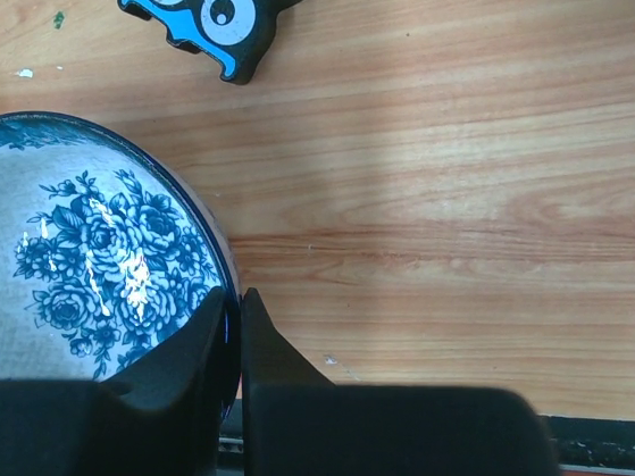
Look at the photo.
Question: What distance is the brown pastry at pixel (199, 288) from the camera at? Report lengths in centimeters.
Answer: I can't answer that: there isn't a brown pastry in the photo.

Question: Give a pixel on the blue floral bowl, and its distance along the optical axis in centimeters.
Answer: (63, 253), 17.3 centimeters

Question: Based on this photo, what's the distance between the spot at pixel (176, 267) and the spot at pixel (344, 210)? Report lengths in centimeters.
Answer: 6.3 centimeters

